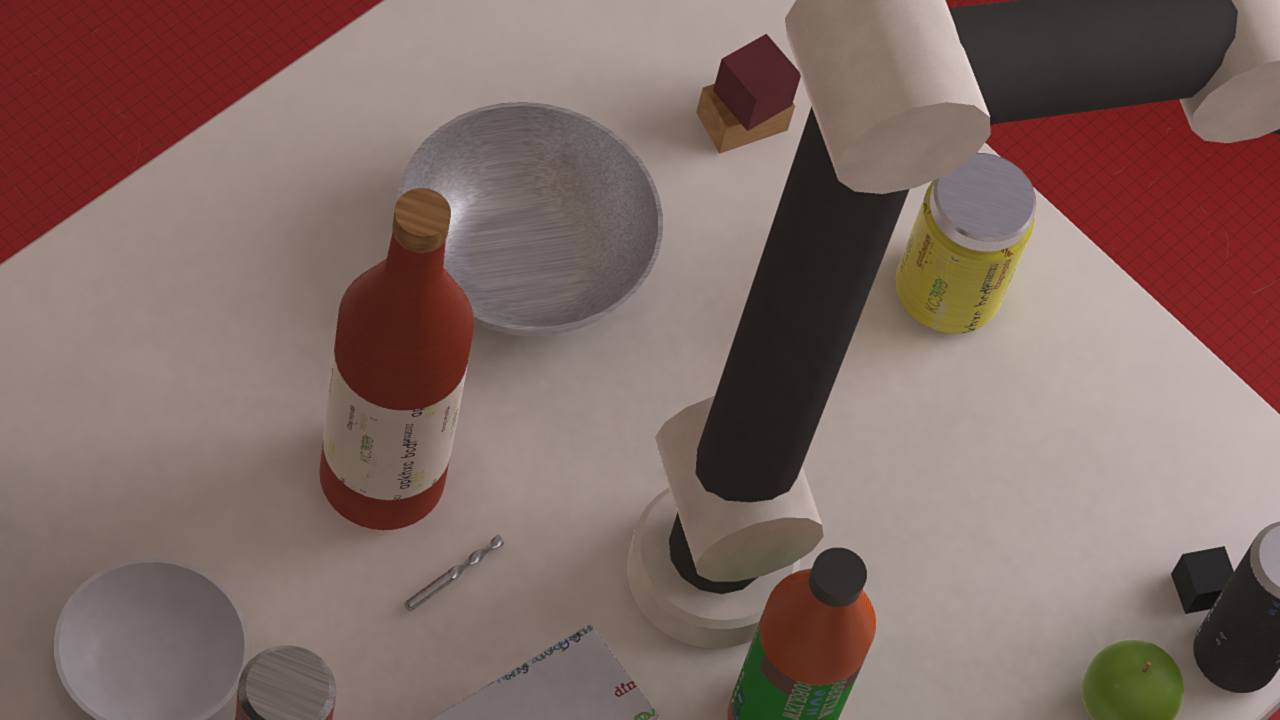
point column 912, row 105 depth estimate (meters)	1.68
the cube @ column 1201, row 578 depth estimate (meters)	2.21
the bottle @ column 397, row 375 depth estimate (meters)	2.02
